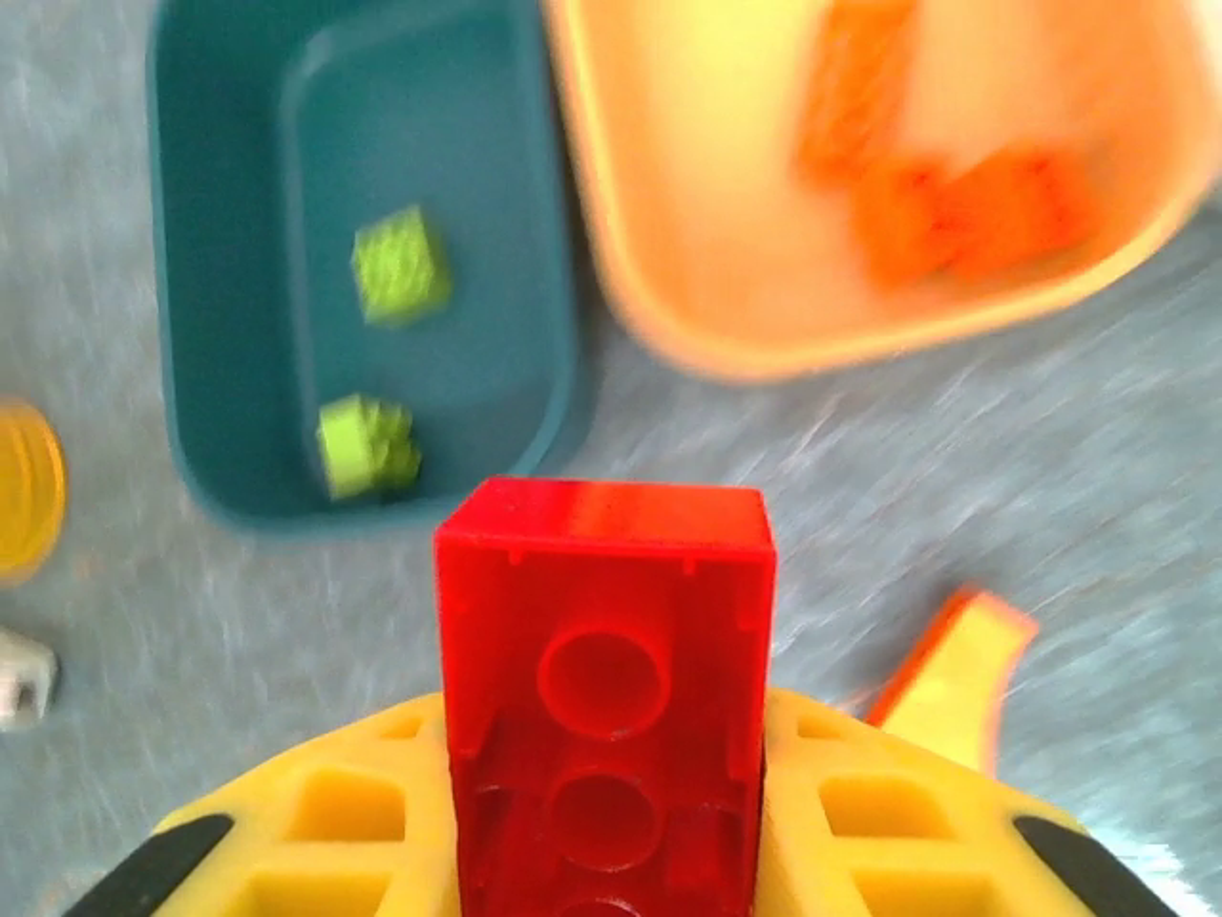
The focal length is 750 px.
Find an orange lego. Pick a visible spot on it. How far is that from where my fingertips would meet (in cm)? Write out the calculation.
Where the fingertips would meet: pixel (621, 733), depth ~ 9.3 cm
Orange lego: pixel (863, 52), depth ~ 26.1 cm
Forward = object depth - fingertip depth = 26.1 - 9.3 = 16.8 cm
Right of the fingertips ~ 8.6 cm
Down from the fingertips ~ -17.6 cm
Total distance = sqrt(forward**2 + right**2 + down**2) = sqrt(16.8**2 + 8.6**2 + (-17.6)**2) = 25.8 cm
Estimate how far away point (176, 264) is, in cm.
28.7
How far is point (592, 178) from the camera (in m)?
0.234
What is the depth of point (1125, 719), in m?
0.238
